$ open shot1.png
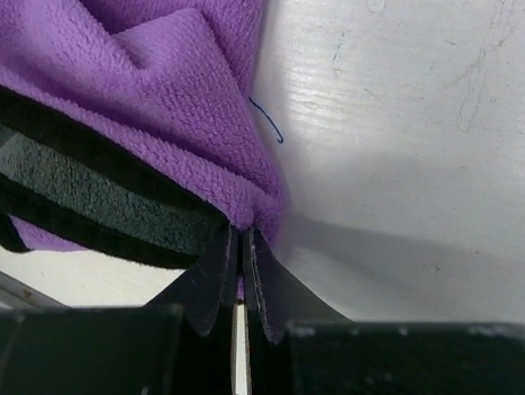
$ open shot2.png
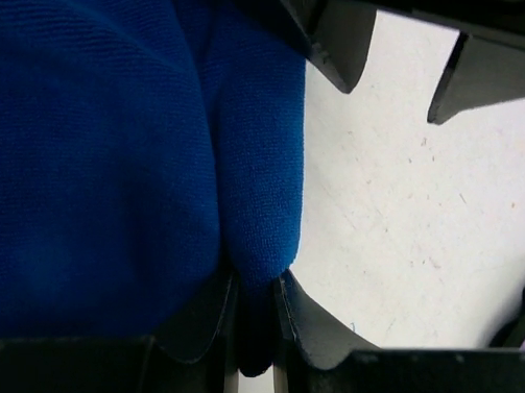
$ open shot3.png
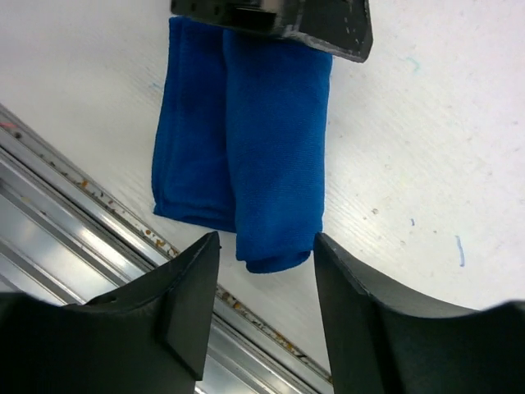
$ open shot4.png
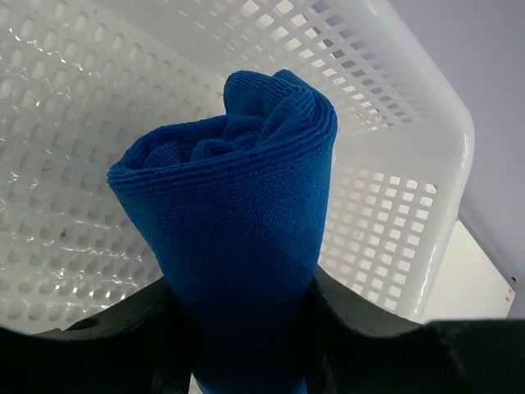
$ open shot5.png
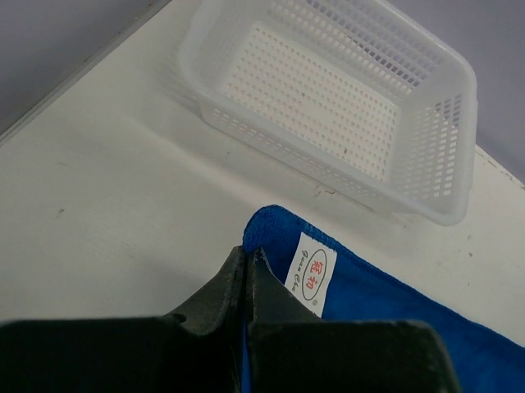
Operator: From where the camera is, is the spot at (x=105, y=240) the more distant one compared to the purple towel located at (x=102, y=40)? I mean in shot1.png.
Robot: yes
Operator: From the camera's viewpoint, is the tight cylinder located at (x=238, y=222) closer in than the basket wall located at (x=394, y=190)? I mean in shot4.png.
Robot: yes
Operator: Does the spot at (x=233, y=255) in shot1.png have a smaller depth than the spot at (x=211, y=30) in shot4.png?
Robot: yes
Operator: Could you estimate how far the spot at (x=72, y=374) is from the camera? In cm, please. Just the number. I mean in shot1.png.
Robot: 3.1
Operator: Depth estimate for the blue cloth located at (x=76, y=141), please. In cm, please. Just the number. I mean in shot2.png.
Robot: 12.5
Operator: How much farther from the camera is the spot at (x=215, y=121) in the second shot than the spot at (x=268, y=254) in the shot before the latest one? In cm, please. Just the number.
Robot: 5.0
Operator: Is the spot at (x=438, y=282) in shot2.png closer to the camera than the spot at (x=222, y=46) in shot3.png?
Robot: no
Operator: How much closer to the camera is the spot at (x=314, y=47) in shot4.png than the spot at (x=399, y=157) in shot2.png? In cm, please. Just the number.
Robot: 6.6
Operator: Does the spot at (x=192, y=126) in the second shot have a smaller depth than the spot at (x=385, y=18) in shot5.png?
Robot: yes
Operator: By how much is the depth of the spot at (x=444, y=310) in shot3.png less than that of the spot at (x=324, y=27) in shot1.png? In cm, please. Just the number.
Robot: 5.7
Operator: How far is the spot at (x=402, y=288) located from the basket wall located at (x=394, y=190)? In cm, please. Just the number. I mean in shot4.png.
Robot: 7.6
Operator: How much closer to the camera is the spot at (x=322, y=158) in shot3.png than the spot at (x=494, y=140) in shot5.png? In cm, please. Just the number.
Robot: 36.4
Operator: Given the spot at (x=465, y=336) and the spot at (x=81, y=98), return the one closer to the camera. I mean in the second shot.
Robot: spot at (x=81, y=98)
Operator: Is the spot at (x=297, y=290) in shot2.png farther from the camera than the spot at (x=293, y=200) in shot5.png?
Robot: no
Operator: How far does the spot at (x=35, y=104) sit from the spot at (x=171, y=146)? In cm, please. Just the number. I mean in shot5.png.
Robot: 14.0
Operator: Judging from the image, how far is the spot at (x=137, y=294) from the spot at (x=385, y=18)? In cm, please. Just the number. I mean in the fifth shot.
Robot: 44.8
